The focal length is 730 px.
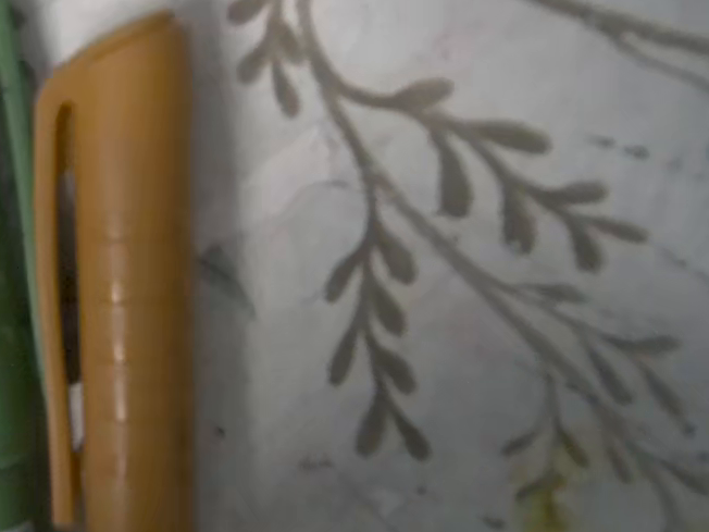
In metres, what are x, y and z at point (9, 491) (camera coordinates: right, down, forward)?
(-0.039, 0.024, 0.076)

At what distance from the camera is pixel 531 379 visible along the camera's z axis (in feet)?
0.301

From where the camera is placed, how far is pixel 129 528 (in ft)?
0.249

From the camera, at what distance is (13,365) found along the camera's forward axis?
0.248 ft

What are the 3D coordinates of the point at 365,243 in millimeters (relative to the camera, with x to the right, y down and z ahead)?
(0, -2, 87)

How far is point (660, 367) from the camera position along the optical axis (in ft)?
0.306

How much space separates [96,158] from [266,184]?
2.1cm

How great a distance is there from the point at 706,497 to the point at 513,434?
20 millimetres

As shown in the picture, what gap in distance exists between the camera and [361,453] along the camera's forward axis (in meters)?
0.091

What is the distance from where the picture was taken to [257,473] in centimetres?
9.0

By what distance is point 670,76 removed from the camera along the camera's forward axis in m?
0.089

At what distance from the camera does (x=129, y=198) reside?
70mm

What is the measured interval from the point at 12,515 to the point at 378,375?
0.045m

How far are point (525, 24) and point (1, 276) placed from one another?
0.060 m

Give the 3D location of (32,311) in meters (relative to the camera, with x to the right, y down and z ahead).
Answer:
(-0.036, 0.005, 0.077)

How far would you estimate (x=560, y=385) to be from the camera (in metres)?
0.092

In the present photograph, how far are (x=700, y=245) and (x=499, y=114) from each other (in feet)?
0.078
